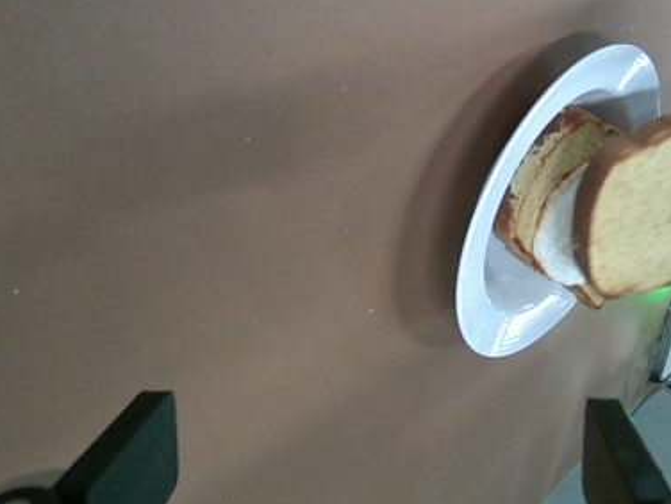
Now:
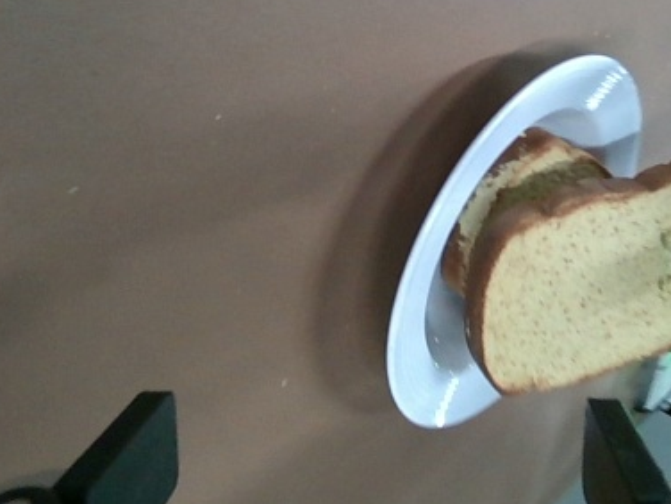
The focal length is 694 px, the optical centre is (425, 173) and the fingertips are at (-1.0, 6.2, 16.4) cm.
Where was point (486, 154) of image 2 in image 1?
[537, 124]
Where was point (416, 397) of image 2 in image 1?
[477, 329]
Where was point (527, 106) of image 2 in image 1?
[569, 84]
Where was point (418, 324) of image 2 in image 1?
[479, 268]
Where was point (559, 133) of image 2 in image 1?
[591, 110]
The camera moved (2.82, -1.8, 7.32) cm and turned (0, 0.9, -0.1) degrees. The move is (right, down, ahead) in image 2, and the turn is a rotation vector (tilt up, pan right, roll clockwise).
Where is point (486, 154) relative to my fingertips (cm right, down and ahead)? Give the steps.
Same point in image 1: (537, 124)
Lens distortion: small
Without the rotation = (537, 124) rotated by (0, -0.9, 0.1) degrees = (526, 124)
Disparity in x = 526 − 486 = 40 px
Pixels from centre = 526 − 425 = 101 px
Depth = (focal length × move right − pixels from centre × move ahead) / disparity = (694 × 2.82 − 101 × 7.32) / 40 = (1957.08 − 739.32) / 40 = 1217.76 / 40 = 30.4 cm
Right of the camera = (x − centre x) × depth / focal length = (486 − 425) × 30.4 / 694 = 2.7 cm
Down from the camera = (y − centre y) × depth / focal length = (154 − 173) × 30.4 / 694 = -0.8 cm
From the fingertips = (right, down, depth) − fingertips = (2.7, -0.8, 30.4) − (-1.0, 6.2, 16.4) = (3.7, -7.0, 14.0) cm
Between the fingers? no
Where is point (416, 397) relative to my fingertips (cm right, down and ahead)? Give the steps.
Same point in image 1: (477, 329)
Lens distortion: small
Without the rotation = (477, 329) rotated by (0, -0.9, 0.1) degrees = (466, 329)
Disparity in y = 329 − 397 = -68 px
Pixels from centre = 329 − 173 = 156 px
Depth = (focal length × move down − pixels from centre × move ahead) / disparity = (694 × (-1.8) − 156 × 7.32) / (-68) = (-1249.2 − 1141.92) / (-68) = -2391.12 / (-68) = 35.2 cm
Right of the camera = (x − centre x) × depth / focal length = (416 − 425) × 35.2 / 694 = -0.5 cm
Down from the camera = (y − centre y) × depth / focal length = (397 − 173) × 35.2 / 694 = 11.4 cm
From the fingertips = (right, down, depth) − fingertips = (-0.5, 11.4, 35.2) − (-1.0, 6.2, 16.4) = (0.5, 5.2, 18.8) cm
Between the fingers? no
